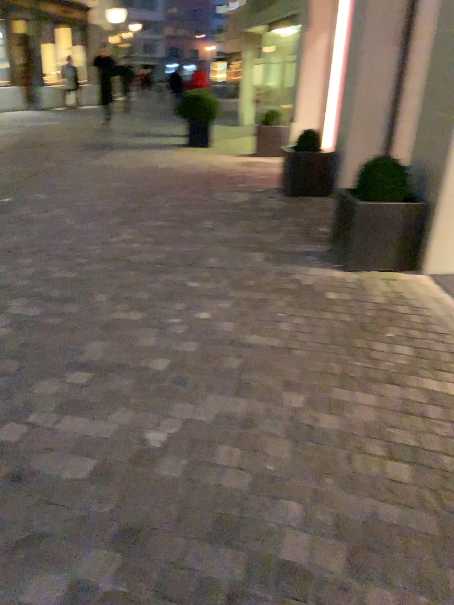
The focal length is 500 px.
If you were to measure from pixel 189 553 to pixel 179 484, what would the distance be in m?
0.26

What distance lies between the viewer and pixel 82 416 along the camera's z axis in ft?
6.42

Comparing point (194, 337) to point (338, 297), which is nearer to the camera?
point (194, 337)

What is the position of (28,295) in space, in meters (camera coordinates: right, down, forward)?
(-1.18, 0.00, 3.00)

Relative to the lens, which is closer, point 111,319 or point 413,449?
point 413,449

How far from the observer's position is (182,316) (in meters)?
2.82

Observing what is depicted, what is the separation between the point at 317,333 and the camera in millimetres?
2719

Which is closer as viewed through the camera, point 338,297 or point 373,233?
point 338,297

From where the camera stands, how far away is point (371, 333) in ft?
9.05

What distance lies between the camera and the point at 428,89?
134 inches

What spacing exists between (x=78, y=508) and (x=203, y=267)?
2253mm

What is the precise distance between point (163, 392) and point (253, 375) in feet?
1.39

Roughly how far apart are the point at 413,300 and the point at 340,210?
88 centimetres

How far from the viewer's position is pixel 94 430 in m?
1.88

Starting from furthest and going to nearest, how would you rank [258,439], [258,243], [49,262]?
[258,243] > [49,262] > [258,439]

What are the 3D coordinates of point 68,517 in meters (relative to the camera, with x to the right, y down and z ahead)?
(-0.47, 0.66, 1.50)

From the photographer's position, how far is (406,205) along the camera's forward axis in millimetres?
3533

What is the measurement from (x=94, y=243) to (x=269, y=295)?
5.25 ft

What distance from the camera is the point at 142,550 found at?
1409 millimetres

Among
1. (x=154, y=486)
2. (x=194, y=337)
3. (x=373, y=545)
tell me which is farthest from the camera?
(x=194, y=337)

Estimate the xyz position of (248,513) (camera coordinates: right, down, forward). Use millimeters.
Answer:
(69, 676, 1562)

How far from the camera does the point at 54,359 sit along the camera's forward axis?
2.34 metres

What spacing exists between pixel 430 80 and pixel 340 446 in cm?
265
